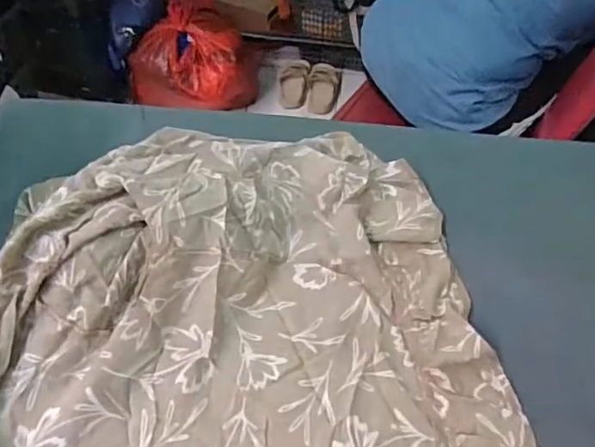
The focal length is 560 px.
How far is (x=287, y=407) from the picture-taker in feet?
1.56

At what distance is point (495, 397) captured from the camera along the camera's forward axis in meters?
0.47

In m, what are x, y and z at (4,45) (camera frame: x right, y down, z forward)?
(-0.737, -0.447, 1.398)

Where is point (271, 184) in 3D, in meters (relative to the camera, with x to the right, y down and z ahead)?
(-0.028, -0.042, 0.596)

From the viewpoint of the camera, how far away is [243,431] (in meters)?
0.46

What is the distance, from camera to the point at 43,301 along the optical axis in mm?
487

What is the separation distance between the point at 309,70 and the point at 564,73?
100.9cm

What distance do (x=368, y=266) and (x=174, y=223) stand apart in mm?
191

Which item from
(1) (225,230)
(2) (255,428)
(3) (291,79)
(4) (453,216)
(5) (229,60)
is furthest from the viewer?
(3) (291,79)

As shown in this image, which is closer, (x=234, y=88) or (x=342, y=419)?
(x=342, y=419)

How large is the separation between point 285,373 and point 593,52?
0.83 metres

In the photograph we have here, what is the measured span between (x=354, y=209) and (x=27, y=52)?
1264 mm

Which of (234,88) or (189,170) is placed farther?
(234,88)

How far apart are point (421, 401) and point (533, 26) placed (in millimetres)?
755

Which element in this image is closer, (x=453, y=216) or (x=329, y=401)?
(x=329, y=401)

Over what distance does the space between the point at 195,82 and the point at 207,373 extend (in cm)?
130.4

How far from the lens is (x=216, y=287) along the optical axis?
50.6cm

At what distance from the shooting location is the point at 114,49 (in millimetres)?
1647

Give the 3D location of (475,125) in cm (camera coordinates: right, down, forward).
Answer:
(32.8, -18.1, 102.7)

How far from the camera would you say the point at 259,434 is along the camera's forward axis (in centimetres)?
46.0

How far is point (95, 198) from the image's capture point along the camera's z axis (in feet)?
1.70

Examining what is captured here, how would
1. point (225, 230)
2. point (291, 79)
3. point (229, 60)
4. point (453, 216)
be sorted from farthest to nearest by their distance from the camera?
point (291, 79) > point (229, 60) > point (453, 216) > point (225, 230)

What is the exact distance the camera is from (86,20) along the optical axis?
1.59 metres
